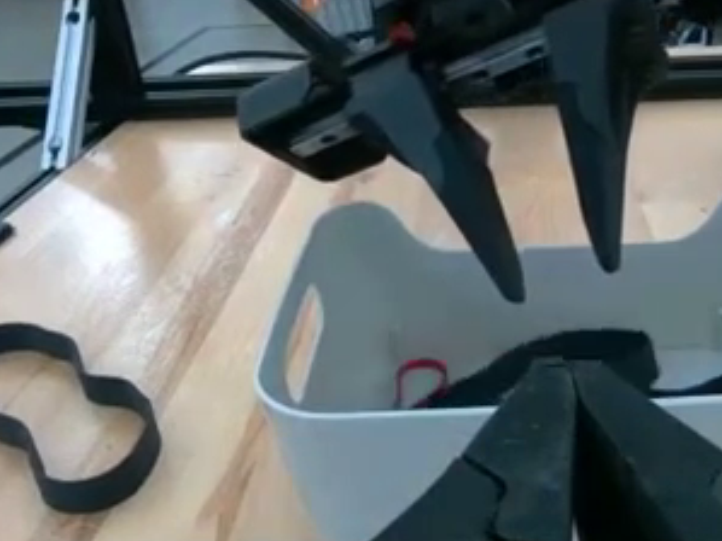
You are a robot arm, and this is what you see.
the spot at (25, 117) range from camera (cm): 67.1
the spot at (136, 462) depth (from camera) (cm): 29.6
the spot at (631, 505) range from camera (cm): 6.8
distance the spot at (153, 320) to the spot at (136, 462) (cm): 11.0
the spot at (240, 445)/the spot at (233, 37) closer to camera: spot at (240, 445)
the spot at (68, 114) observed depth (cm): 59.8
